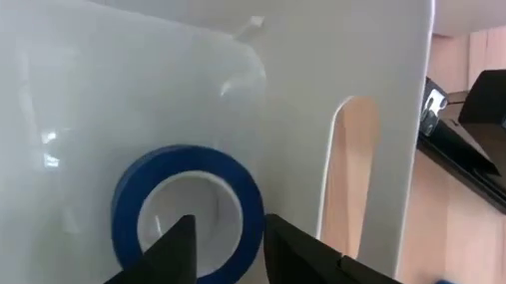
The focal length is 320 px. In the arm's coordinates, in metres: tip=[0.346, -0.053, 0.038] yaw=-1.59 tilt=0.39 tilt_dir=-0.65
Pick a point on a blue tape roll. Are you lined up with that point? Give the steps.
Blue tape roll: pixel (250, 221)
Spot straight below the gripper: (208, 217)
Error right in the image ≈ 0.011 m
Error up in the image ≈ 0.001 m
Image right, in the arm's axes = (cos(yaw), sin(yaw)) = (cos(-1.59), sin(-1.59)) = (-0.019, -1.000)
Image up, in the arm's axes = (-sin(yaw), cos(yaw)) = (1.000, -0.019)
Move = error right × image right + error up × image up = 0.011 × (-0.019, -1.000) + 0.001 × (1.000, -0.019) = (0.001, -0.011) m
New position = tip + move = (0.346, -0.053) + (0.001, -0.011) = (0.347, -0.064) m
Length of the move = √(0.001² + (-0.011)²) = 0.011 m
Lined up (within 0.02 m)? 0.011 < 0.02, so yes
